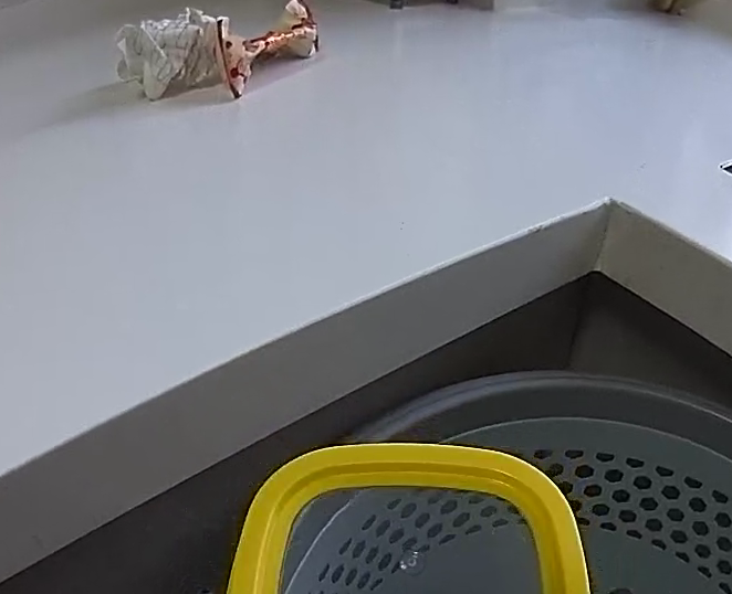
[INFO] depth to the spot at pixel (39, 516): 163 mm.
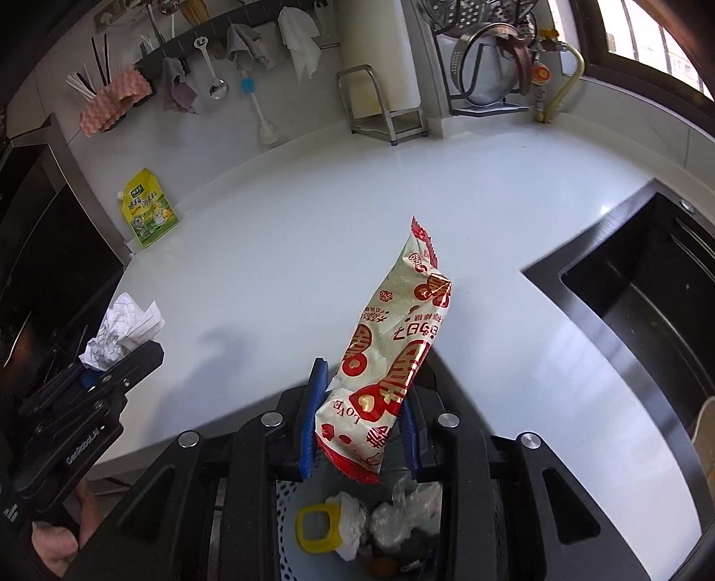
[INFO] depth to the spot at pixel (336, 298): 224 mm.
